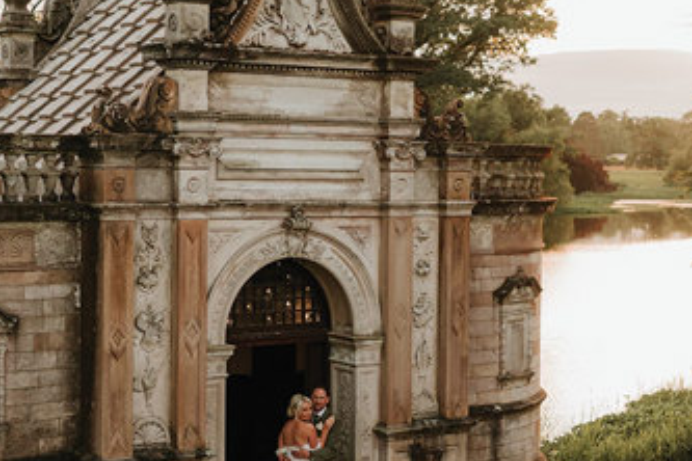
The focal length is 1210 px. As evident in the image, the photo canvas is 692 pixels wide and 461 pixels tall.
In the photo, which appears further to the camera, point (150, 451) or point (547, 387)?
point (547, 387)

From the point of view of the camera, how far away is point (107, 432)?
43.7ft

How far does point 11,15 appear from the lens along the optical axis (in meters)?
19.3

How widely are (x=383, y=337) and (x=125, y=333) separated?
357 centimetres

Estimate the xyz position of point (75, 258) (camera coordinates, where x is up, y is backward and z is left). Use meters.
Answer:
(-0.31, -13.45, 3.02)

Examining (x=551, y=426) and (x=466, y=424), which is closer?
(x=466, y=424)

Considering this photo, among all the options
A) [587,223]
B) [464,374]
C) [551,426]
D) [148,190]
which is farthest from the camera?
[587,223]

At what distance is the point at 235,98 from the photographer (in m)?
14.2

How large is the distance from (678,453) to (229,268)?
445 inches

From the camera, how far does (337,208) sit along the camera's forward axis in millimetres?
14916

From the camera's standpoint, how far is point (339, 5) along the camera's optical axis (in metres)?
14.8

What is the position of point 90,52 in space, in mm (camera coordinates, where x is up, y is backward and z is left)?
(2652, -17817, 3817)

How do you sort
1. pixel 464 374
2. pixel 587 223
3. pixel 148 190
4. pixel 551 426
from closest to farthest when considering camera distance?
pixel 148 190, pixel 464 374, pixel 551 426, pixel 587 223

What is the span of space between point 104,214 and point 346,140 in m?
3.30

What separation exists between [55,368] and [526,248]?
7004mm

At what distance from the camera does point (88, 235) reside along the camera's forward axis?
44.2 ft

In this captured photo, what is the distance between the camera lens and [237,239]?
14204 millimetres

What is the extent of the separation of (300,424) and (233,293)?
5.60 feet

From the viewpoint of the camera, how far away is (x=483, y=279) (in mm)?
16642

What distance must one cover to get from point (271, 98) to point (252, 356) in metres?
4.62

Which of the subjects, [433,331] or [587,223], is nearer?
[433,331]

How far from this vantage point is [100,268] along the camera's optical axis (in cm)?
1334

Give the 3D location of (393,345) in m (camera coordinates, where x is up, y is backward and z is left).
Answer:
(-1.46, -15.45, -0.60)
